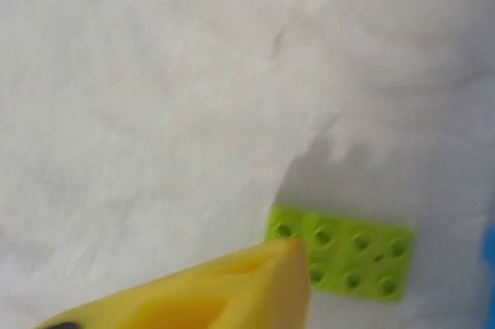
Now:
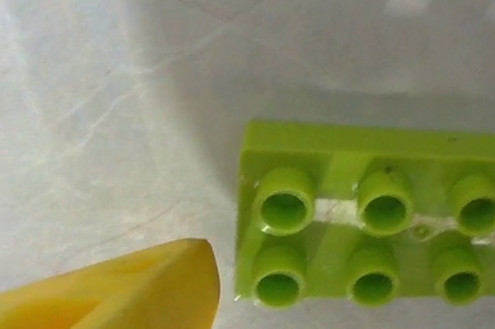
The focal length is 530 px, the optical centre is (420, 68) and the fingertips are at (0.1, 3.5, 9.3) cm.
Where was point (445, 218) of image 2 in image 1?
[346, 248]
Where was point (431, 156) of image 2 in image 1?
[342, 219]
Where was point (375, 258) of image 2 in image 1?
[315, 260]
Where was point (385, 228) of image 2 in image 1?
[321, 247]
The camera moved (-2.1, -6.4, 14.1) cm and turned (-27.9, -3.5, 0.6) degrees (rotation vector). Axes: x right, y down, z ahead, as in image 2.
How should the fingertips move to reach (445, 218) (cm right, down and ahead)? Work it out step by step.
Same point in image 1: (346, 248)
Lens distortion: small
Without the rotation = (346, 248) rotated by (27.9, 3.5, -0.6) degrees = (382, -17)
Disparity in y = -17 - 218 = -235 px
Pixels from centre = -17 - 68 = -85 px
Depth = (focal length * move down - pixels from centre * move ahead) / disparity = (530 * (-6.4) - (-85) * 14.1) / (-235) = (-3392 - (-1198.5)) / (-235) = -2193.5 / (-235) = 9.3 cm
Right of the camera = (x - centre x) * depth / focal length = (445 - 420) * 9.3 / 530 = 0.4 cm
Down from the camera = (y - centre y) * depth / focal length = (218 - 68) * 9.3 / 530 = 2.6 cm
Offset = (right, down, depth) - fingertips = (0.4, 2.6, 9.3) - (0.1, 3.5, 9.3) = (0.3, -0.9, 0.0) cm
Between the fingers? yes
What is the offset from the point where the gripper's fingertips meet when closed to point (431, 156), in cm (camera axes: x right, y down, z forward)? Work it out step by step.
Same point in image 1: (342, 219)
Lens distortion: small
Without the rotation = (342, 219) rotated by (27.9, 3.5, -0.6) degrees = (377, -44)
Disparity in y = -44 - 156 = -200 px
Pixels from centre = -44 - 68 = -112 px
Depth = (focal length * move down - pixels from centre * move ahead) / disparity = (530 * (-6.4) - (-112) * 14.1) / (-200) = (-3392 - (-1579.2)) / (-200) = -1812.8 / (-200) = 9.1 cm
Right of the camera = (x - centre x) * depth / focal length = (431 - 420) * 9.1 / 530 = 0.2 cm
Down from the camera = (y - centre y) * depth / focal length = (156 - 68) * 9.1 / 530 = 1.5 cm
Offset = (right, down, depth) - fingertips = (0.2, 1.5, 9.1) - (0.1, 3.5, 9.3) = (0.1, -2.0, -0.2) cm
Between the fingers? no
